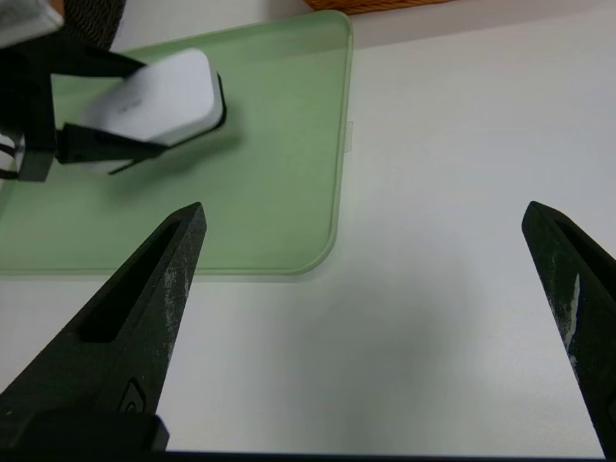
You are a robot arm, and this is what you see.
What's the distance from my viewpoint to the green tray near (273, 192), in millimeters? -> 351
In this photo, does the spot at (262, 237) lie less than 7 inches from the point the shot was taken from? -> No
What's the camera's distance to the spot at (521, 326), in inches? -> 9.9
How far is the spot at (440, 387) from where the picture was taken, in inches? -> 9.9
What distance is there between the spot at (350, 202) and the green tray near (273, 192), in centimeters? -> 6.8
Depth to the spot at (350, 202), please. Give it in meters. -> 0.324
